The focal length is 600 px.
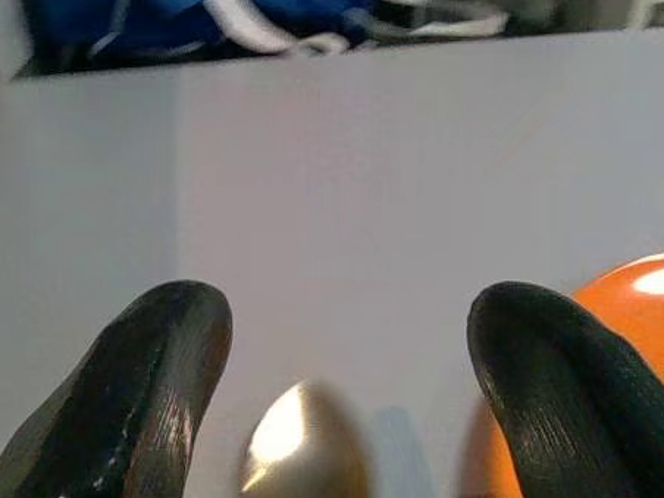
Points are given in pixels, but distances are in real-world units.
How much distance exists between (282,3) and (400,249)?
0.491 m

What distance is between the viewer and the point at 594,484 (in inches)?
2.68

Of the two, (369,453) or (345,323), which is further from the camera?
(345,323)

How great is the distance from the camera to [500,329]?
0.314 ft

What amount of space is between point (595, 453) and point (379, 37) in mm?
702

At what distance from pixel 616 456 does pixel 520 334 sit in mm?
27

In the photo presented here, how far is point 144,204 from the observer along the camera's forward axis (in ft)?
1.181

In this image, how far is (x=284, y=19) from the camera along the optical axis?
70.9cm

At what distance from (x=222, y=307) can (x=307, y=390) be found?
13.7 centimetres

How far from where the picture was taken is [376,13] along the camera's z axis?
76.7cm

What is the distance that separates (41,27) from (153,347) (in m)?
0.737

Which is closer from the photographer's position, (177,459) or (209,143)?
(177,459)

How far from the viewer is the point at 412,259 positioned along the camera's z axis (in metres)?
0.310

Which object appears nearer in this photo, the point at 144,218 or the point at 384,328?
the point at 384,328

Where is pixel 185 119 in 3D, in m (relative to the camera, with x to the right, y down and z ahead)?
(-0.116, -0.102, 0.472)

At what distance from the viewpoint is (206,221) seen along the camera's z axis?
34.3cm

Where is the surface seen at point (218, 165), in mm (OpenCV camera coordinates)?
(-77, -56, 403)

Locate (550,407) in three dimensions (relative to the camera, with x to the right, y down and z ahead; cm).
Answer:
(2.8, 2.1, 7.9)

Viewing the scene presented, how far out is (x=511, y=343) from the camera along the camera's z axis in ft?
0.300

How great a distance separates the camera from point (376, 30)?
2.371ft

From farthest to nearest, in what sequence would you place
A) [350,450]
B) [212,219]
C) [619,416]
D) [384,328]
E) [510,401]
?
[212,219]
[384,328]
[350,450]
[510,401]
[619,416]

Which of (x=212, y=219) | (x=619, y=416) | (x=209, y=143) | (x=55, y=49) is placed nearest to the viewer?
(x=619, y=416)
